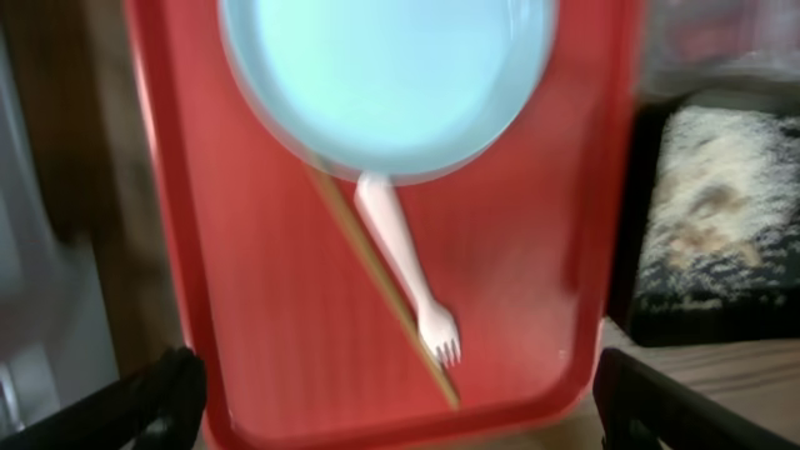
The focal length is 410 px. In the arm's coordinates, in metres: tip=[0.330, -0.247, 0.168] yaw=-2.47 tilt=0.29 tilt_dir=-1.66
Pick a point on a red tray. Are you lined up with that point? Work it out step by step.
Red tray: pixel (320, 383)
Where the gripper would land: (345, 212)
Offset right in the image ≈ -0.022 m
Offset up in the image ≈ -0.127 m
Image right, in the arm's axes = (cos(yaw), sin(yaw)) = (cos(-2.47), sin(-2.47)) = (-0.783, -0.622)
Image up, in the arm's axes = (-sin(yaw), cos(yaw)) = (0.622, -0.783)
Move = offset right × image right + offset up × image up = -0.022 × (-0.783, -0.622) + (-0.127) × (0.622, -0.783) = (-0.062, 0.113) m
New position = tip + move = (0.330, -0.247) + (-0.062, 0.113) = (0.268, -0.134) m
Length of the move = √((-0.062)² + 0.113²) = 0.129 m
Lined up (within 0.02 m)? 0.129 ≥ 0.02, so no
